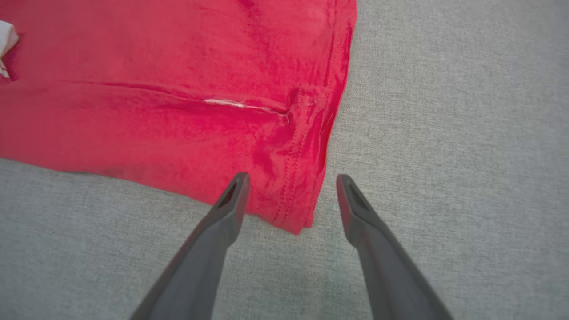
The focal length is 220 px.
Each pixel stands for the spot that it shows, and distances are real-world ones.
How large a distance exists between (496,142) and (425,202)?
72mm

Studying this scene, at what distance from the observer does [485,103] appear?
0.16 metres

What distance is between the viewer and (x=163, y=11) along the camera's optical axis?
19.6 centimetres

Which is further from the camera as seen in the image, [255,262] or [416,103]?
[416,103]

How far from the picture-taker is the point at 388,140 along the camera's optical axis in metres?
0.15

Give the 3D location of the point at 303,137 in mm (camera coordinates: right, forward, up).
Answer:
(13, 138, 13)

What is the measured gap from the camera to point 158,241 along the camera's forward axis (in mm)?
143

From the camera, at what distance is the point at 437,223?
0.440 ft

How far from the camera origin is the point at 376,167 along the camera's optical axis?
146 mm

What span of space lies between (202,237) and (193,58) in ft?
0.52

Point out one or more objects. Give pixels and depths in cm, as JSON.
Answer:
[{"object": "garment", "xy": [178, 89], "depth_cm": 16.5}]

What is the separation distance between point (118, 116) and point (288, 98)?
0.431ft

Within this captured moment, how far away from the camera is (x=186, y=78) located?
0.17 meters

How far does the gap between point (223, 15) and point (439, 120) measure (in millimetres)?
194

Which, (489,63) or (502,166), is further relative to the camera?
(489,63)

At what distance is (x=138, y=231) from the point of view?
14.5 centimetres

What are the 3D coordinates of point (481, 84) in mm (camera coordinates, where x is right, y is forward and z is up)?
(154, 163, 57)
